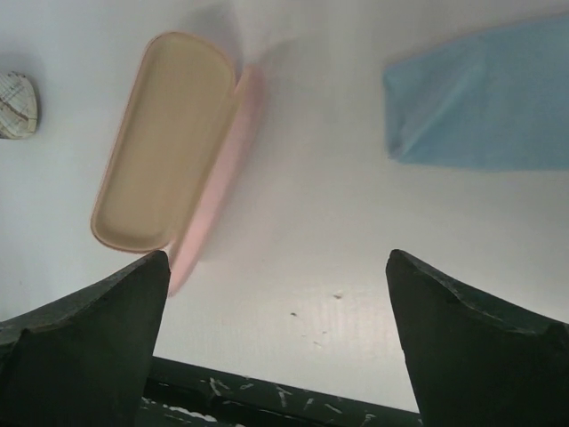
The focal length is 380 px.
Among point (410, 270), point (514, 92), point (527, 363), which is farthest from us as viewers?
point (514, 92)

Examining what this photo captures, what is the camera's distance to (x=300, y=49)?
0.235m

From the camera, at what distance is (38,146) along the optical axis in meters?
0.360

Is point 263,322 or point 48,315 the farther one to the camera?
point 263,322

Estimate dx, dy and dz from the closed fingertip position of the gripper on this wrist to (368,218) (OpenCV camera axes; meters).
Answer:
(0.053, -0.014, 0.080)

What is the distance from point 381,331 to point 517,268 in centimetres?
8.4

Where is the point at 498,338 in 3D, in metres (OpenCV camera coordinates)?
(0.042, 0.025, 0.075)

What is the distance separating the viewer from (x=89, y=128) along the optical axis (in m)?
0.327

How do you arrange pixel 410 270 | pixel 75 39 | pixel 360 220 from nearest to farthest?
pixel 410 270 → pixel 360 220 → pixel 75 39

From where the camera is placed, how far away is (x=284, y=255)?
258 mm

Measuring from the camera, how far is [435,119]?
20.5cm

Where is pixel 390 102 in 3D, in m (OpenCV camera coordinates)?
(0.060, -0.062, 0.215)

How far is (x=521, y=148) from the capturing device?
0.190 m

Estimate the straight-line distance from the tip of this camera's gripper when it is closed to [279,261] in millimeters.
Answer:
112

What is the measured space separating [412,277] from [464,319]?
3.5cm

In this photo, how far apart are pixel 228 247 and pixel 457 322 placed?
203 mm

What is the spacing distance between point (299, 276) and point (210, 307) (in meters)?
0.082

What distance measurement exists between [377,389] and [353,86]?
7.35 inches

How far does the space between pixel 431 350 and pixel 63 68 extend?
1.202 ft

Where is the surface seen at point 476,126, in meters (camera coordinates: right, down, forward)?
(0.099, -0.045, 0.197)

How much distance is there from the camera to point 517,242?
196 millimetres

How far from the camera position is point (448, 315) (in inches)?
3.80

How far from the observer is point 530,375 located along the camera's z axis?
0.214 feet

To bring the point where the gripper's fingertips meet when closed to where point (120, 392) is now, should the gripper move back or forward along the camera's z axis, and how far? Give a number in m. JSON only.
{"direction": "back", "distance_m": 0.047}

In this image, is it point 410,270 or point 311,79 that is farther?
point 311,79

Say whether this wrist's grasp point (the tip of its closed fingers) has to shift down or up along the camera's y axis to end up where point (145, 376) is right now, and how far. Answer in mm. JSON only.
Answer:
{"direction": "down", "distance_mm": 35}

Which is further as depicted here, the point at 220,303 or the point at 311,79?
the point at 220,303
